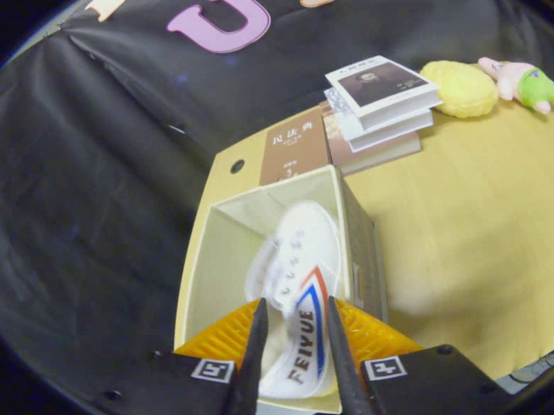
Ranking the brown book at x=295, y=151 and the open cream storage box at x=211, y=261 by distance from the camera, which comes out farther? Format: JSON Answer: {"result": "brown book"}
I'd like to know which is nearer the camera: the yellow sponge-like cushion at x=462, y=87 or the point at x=406, y=71. Format: JSON Answer: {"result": "yellow sponge-like cushion at x=462, y=87"}
i need the depth for the point at x=401, y=143
Give it in cm. Round it. Format: JSON Answer: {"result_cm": 36}
The point at x=157, y=261 is how far from the camera (cm)? Round it. Format: JSON Answer: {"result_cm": 74}
Camera distance of the point at x=340, y=76 (cm)? Round it. Format: JSON Answer: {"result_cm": 47}
If you stretched a string from the open cream storage box at x=211, y=261 straight to the yellow sponge-like cushion at x=462, y=87, how long would it be (cm)? Round it. Format: JSON Answer: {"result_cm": 55}
How far apart are the point at x=406, y=71 and the brown book at x=295, y=151 in real space, point to point (cm)? Round it. Format: JSON Answer: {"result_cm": 33}
Identify whichever of the point at x=228, y=104 and the point at x=422, y=355 lies farther from the camera. Format: JSON Answer: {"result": "point at x=228, y=104"}
